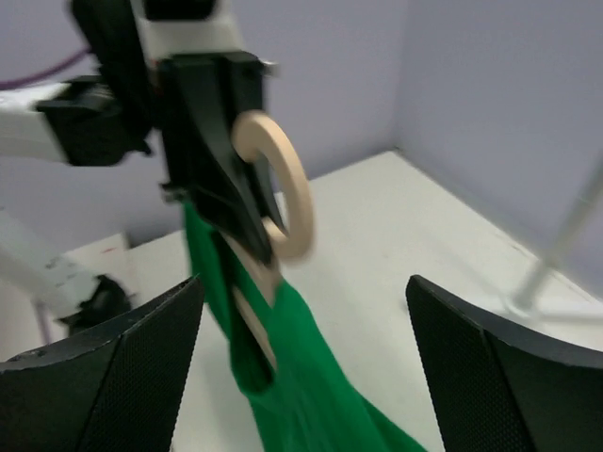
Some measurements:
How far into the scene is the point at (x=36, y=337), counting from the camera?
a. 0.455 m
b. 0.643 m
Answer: b.
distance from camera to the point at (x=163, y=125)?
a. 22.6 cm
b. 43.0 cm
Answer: a.
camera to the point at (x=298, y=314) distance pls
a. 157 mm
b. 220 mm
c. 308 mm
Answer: b.
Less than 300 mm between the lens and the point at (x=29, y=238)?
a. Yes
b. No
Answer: b.
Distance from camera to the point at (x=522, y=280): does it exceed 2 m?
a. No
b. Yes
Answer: a.
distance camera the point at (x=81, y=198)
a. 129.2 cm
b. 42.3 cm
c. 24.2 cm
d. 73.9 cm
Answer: d.
